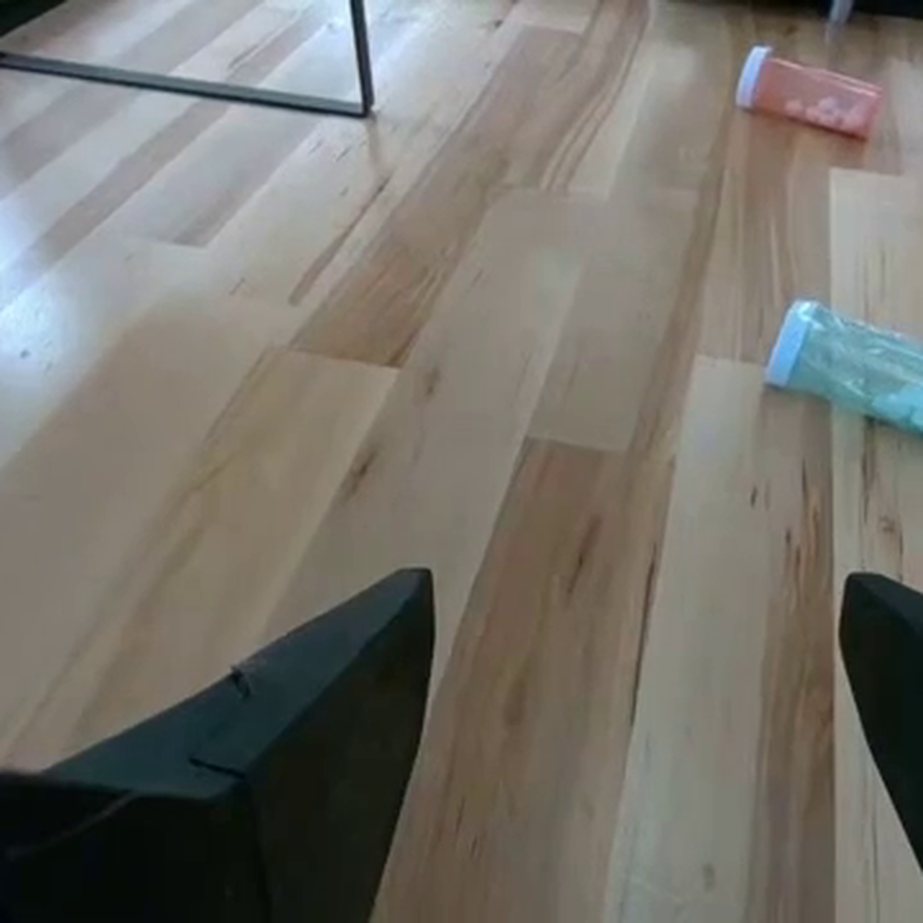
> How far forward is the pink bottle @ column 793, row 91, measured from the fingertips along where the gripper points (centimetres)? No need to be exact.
32 cm
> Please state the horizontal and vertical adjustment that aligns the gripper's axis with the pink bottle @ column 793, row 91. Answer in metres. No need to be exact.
Right 0.09 m, up 0.09 m
